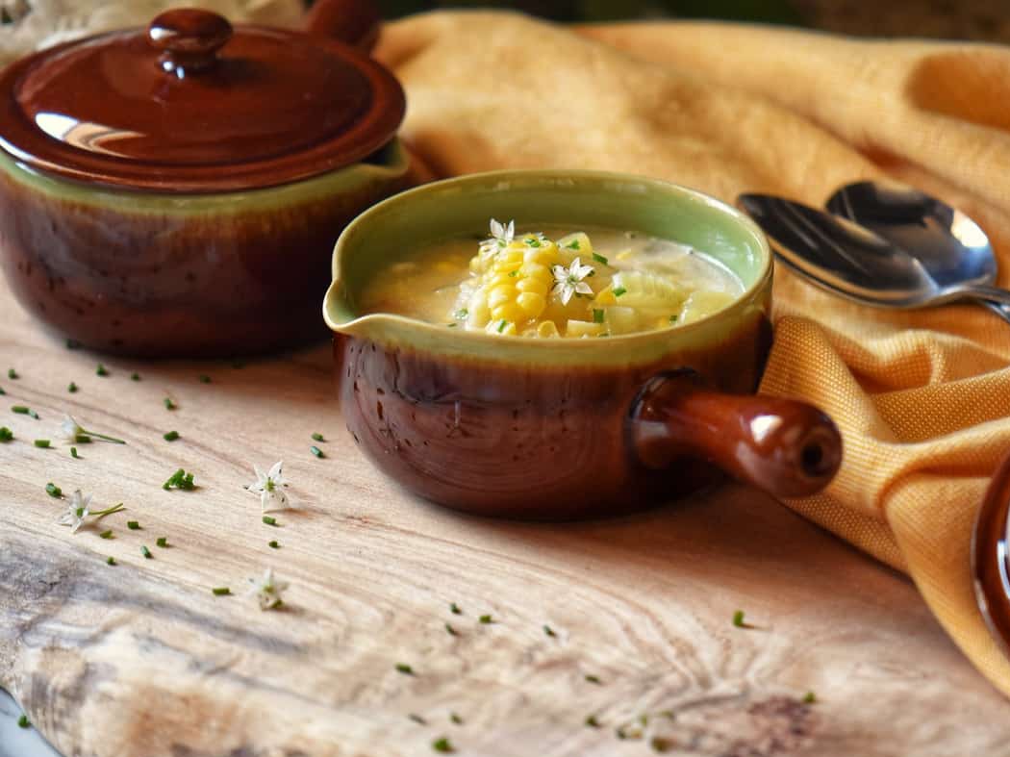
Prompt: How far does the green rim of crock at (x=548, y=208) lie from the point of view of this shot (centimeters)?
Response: 69 centimetres.

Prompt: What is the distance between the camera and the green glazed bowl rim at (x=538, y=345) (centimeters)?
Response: 59 centimetres.

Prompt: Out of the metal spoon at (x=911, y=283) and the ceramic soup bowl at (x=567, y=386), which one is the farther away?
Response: The metal spoon.

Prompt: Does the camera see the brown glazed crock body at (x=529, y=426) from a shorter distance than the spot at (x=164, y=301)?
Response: Yes.

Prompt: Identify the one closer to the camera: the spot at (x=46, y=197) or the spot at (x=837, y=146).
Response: The spot at (x=46, y=197).

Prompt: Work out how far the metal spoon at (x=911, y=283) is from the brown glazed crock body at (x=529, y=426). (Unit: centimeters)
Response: 19 centimetres.

